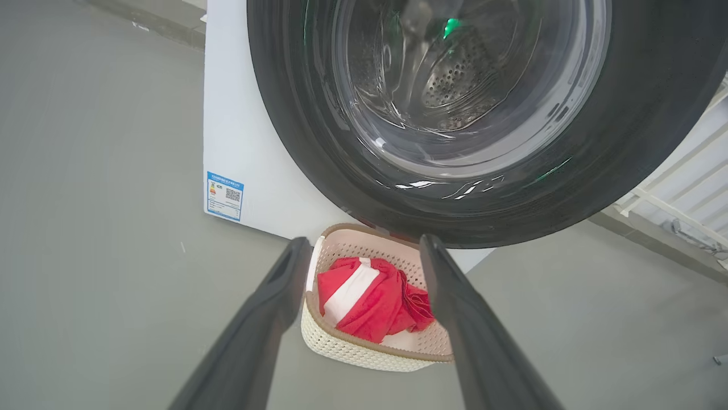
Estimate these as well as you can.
What's the distance from my viewpoint to the surface at (x=110, y=227) in inches? Answer in a sentence.
The range from the camera to the surface at (x=110, y=227) is 20.0 inches.
How far into the scene is the surface at (x=142, y=394), counting from the camera in inches? Tell me briefly.
The surface at (x=142, y=394) is at a depth of 14.5 inches.
distance camera the surface at (x=576, y=195)
Measure in inches. Answer in a sentence.
The distance between the lens and the surface at (x=576, y=195) is 13.8 inches.
quick check: the surface at (x=253, y=218) or the surface at (x=485, y=199) closer to cam? Answer in a sentence.
Between the surface at (x=253, y=218) and the surface at (x=485, y=199), the lens is nearest to the surface at (x=485, y=199).
In the actual world, the surface at (x=110, y=227) is how far from the surface at (x=253, y=218) in inches? Answer in a sentence.
distance from the surface at (x=110, y=227) to the surface at (x=253, y=218) is roughly 10.1 inches
From the camera's point of view, is the surface at (x=223, y=284) or the surface at (x=107, y=90) farther away? Answer in a sentence.
Measured from the camera, the farther of the surface at (x=107, y=90) and the surface at (x=223, y=284) is the surface at (x=107, y=90).
